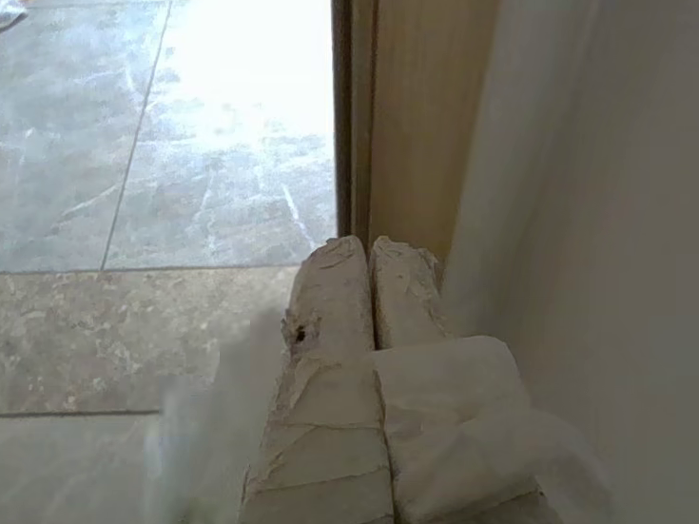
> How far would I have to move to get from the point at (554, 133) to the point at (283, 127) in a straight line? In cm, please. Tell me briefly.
Best guess: 76.3cm.
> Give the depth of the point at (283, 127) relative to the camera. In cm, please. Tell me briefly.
116.1cm, roughly.
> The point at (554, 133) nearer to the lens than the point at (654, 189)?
No
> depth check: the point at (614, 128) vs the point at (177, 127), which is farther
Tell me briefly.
The point at (177, 127) is farther.
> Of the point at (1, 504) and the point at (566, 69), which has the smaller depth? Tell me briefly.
That would be the point at (566, 69).
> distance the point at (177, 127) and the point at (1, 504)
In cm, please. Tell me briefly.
Roughly 71.7cm in a straight line.
